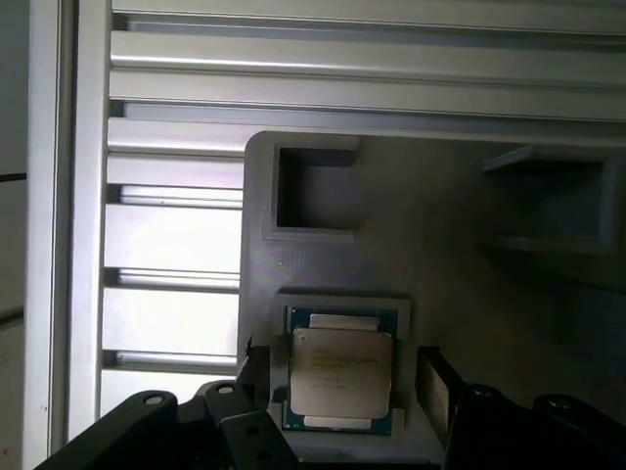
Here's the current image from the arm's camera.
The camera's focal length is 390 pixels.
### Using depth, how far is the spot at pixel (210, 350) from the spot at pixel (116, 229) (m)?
Close to 0.072 m.

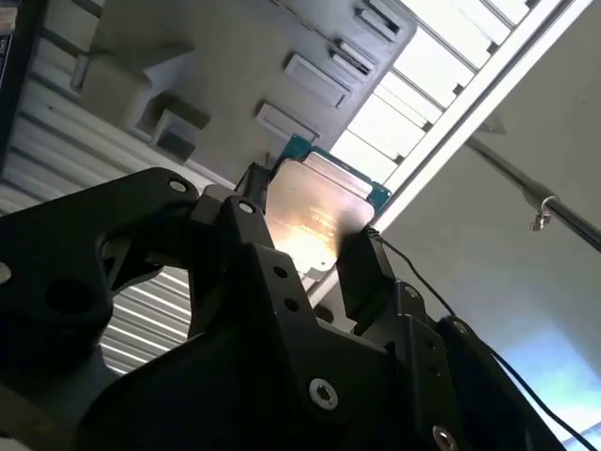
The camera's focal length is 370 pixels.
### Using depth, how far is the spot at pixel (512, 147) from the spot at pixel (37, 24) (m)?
Close to 1.318 m.

